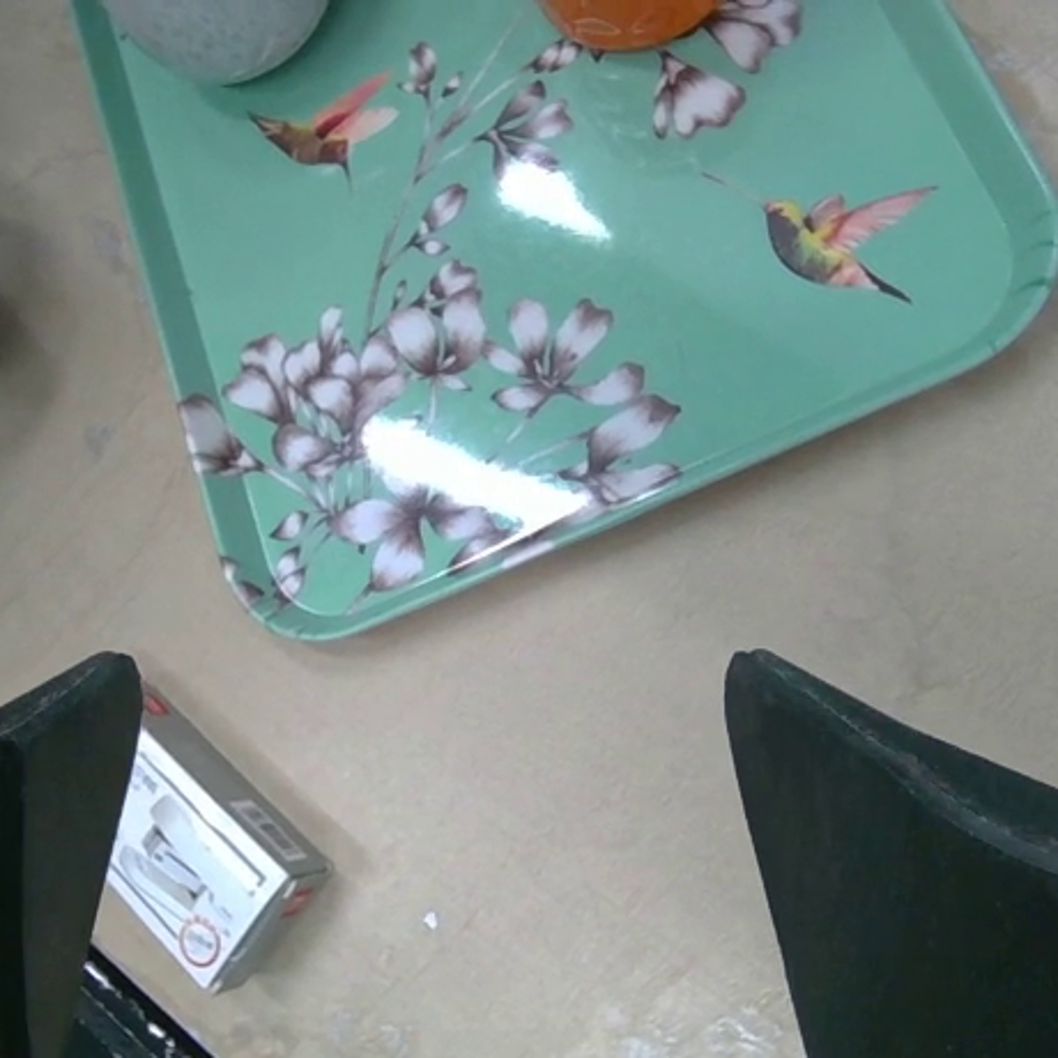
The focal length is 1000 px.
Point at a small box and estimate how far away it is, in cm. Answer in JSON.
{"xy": [217, 872], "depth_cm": 35.3}
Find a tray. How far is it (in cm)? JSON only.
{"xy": [527, 297], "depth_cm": 37.3}
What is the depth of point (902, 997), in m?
0.09
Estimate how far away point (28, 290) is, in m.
0.47
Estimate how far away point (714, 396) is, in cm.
34.3
